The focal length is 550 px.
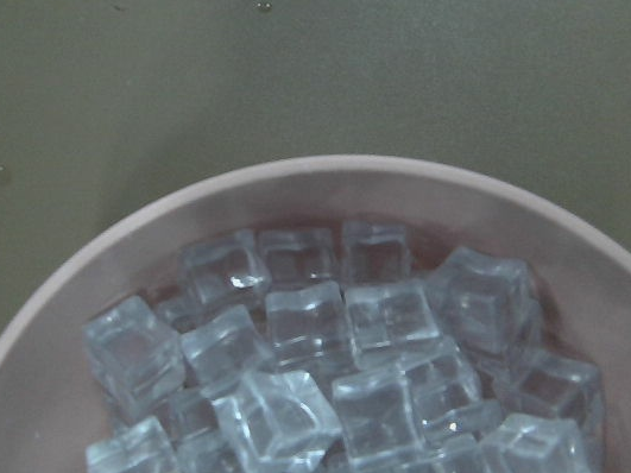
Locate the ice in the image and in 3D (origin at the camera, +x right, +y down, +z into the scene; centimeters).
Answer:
(315,378), at (0.0, 4.2, 16.0)

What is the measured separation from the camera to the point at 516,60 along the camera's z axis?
22.5 cm

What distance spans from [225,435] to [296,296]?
0.147 ft

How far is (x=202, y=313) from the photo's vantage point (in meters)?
0.165

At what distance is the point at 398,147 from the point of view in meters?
0.225

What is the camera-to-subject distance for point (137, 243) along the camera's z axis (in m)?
0.138

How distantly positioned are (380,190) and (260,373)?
0.208 ft

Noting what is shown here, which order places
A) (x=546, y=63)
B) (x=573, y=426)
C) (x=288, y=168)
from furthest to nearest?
(x=546, y=63) > (x=573, y=426) > (x=288, y=168)

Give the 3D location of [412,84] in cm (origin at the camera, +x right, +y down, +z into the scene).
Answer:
(3.9, -6.1, 22.5)

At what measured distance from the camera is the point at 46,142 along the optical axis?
22.7cm

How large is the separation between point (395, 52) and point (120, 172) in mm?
123

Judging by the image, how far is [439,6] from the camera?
0.737 feet

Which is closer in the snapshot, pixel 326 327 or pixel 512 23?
pixel 326 327

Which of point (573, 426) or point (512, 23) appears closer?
point (573, 426)

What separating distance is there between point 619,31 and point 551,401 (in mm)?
152

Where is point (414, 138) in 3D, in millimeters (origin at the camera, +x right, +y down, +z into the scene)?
(40, -40, 225)

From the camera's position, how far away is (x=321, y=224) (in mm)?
172

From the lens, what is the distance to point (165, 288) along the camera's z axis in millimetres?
165
